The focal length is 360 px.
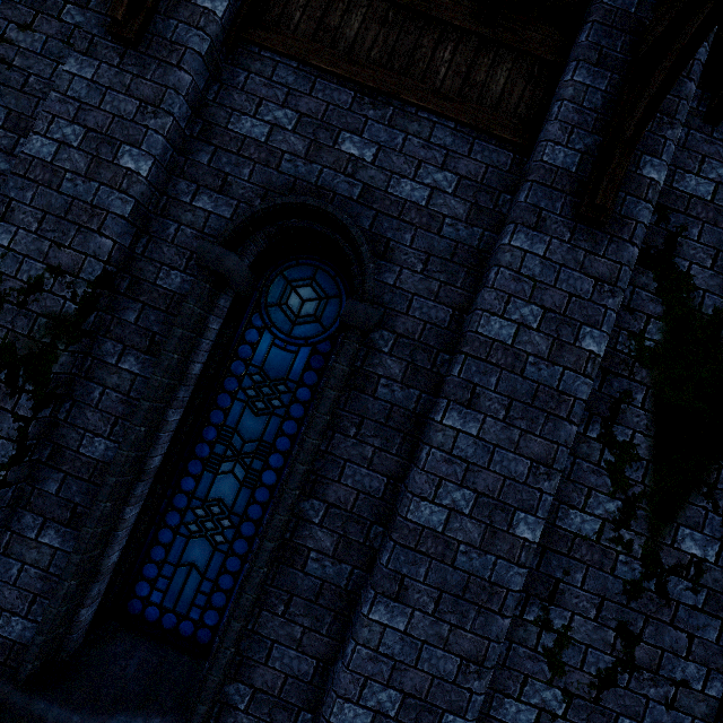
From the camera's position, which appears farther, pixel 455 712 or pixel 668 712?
pixel 668 712

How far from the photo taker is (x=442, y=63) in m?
3.23

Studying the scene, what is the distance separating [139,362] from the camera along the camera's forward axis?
9.87 feet

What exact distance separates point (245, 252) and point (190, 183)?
810mm

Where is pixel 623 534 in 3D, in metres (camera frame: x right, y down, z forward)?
(2.13, 1.41, 2.94)

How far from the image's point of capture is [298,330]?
3.49m

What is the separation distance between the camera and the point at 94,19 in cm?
294

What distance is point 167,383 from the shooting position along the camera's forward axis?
111 inches

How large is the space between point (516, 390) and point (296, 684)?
2.85 m

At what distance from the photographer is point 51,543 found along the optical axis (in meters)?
2.89

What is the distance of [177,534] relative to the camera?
131 inches

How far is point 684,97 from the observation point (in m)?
2.94

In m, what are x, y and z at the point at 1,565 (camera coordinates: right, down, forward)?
(-2.86, 1.62, 2.87)

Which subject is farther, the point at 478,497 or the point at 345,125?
the point at 345,125

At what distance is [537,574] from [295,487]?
2.07 m

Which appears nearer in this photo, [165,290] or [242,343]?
[165,290]

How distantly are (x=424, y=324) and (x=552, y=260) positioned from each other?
110cm

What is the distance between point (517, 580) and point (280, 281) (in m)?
3.18

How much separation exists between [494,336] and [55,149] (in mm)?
3730

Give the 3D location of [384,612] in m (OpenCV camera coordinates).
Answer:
(0.17, 1.81, 2.60)

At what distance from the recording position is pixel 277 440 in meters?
3.41
